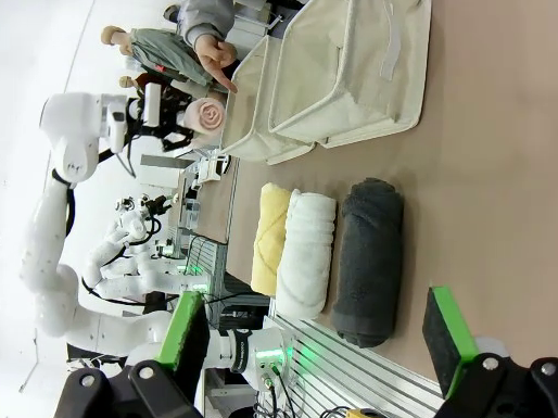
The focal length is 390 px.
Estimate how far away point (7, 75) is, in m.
3.860
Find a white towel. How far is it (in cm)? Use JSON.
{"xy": [306, 256], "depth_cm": 62.5}
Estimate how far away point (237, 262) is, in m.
1.149
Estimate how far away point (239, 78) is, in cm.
97.2
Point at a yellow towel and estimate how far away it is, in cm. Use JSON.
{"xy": [275, 199], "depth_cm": 78.5}
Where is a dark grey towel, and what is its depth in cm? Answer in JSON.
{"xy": [364, 308], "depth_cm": 46.1}
